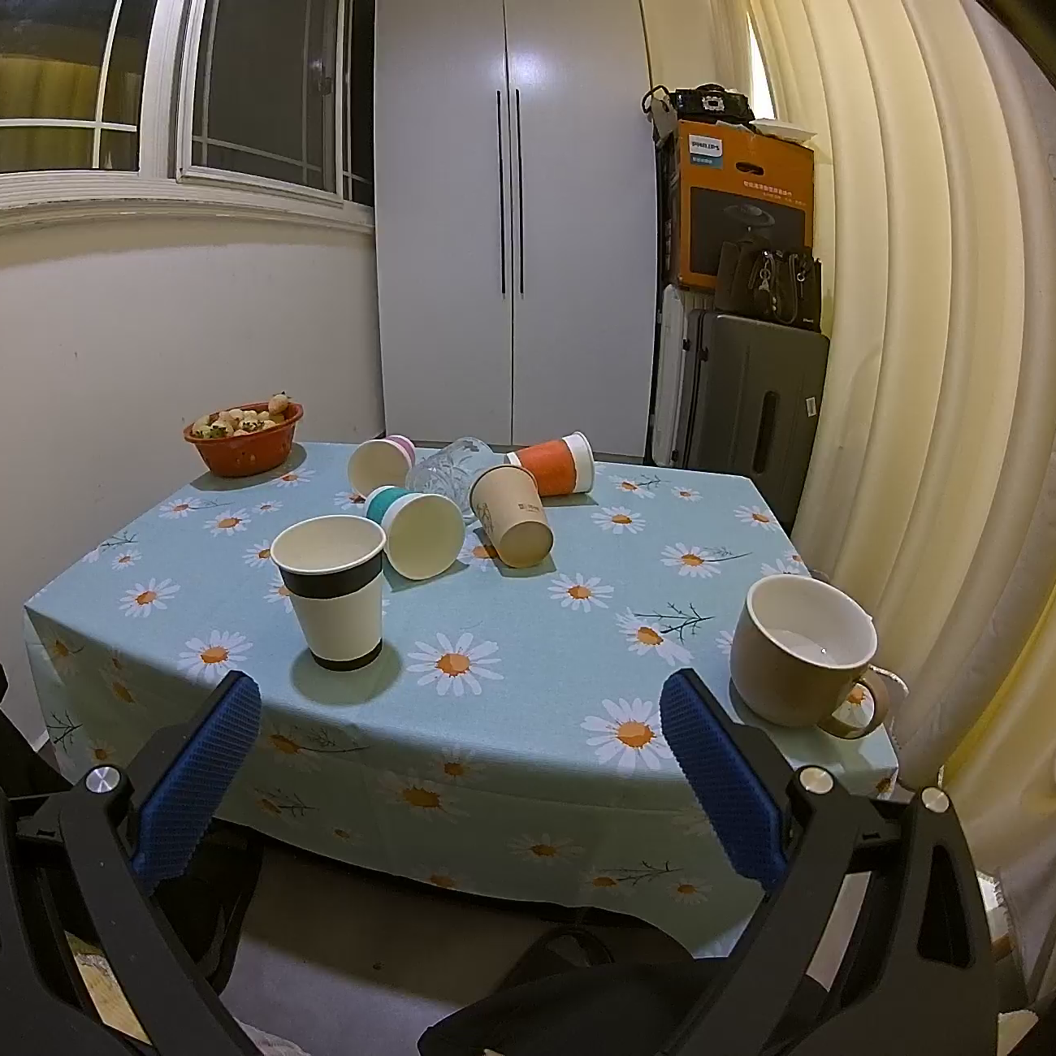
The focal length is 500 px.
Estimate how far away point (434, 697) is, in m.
0.313
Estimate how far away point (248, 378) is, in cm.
112.6
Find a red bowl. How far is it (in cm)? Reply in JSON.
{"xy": [257, 452], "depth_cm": 64.4}
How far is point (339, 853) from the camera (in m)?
0.406
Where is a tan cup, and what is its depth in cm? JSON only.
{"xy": [789, 676], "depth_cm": 23.5}
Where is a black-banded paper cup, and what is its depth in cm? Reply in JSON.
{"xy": [339, 621], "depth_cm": 31.0}
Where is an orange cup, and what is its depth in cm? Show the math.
Pixel: (560, 467)
Endpoints: (546, 442), (562, 494)
Size in pixels = sqrt((562 - 546)^2 + (494 - 442)^2) = 54 px
Physical size: about 6.2 cm
Distance = focal length * physical size / size in pixels = 500 * 6.2 / 54 = 57.4 cm
